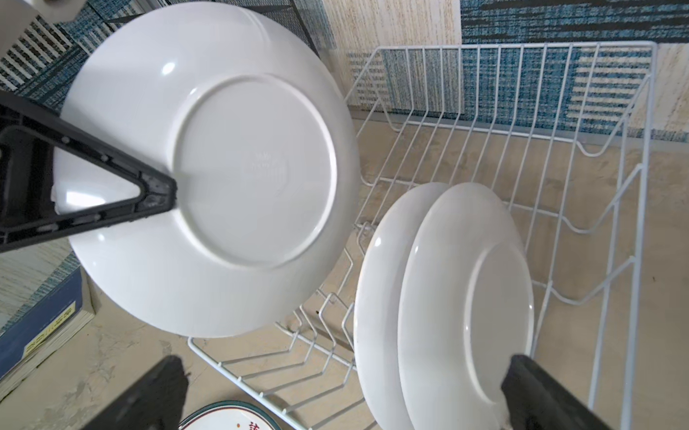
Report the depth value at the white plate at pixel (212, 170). Approx. 18.1cm
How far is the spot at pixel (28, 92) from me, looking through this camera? Approx. 57.3cm
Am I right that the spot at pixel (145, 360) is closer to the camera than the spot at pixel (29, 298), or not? Yes
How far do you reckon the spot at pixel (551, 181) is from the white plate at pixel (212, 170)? Approx. 40.8cm
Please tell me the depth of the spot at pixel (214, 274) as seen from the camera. Approx. 18.8cm
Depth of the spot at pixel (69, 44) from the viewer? Approx. 60.1cm
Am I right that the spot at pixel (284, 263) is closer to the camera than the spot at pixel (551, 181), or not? Yes
